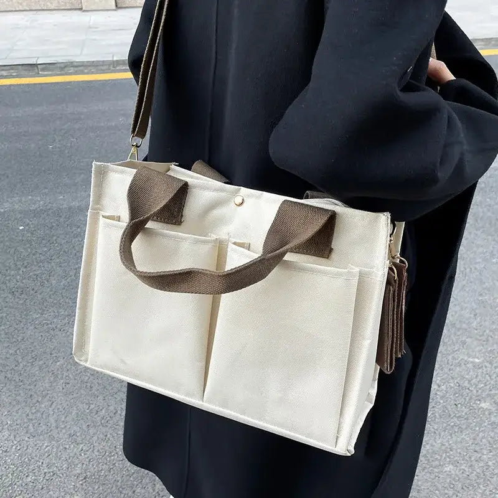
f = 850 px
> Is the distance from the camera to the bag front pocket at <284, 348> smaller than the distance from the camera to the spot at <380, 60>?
No.
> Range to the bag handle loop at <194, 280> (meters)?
Measured from the camera, the bag handle loop at <194, 280> is 0.946 meters away.
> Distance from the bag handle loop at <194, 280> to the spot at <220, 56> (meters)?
The Euclidean distance from the spot at <220, 56> to the bag handle loop at <194, 280> measures 0.295 meters.
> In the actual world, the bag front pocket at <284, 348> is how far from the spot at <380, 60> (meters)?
A string stretched from the bag front pocket at <284, 348> to the spot at <380, 60> would measure 0.353 meters.
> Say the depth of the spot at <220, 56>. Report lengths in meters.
From where the picture was taken, the spot at <220, 56> is about 1.051 meters away.
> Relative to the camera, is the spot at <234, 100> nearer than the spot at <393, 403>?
Yes.
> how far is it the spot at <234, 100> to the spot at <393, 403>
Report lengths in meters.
The distance separating the spot at <234, 100> and the spot at <393, 403> is roughly 0.477 meters.
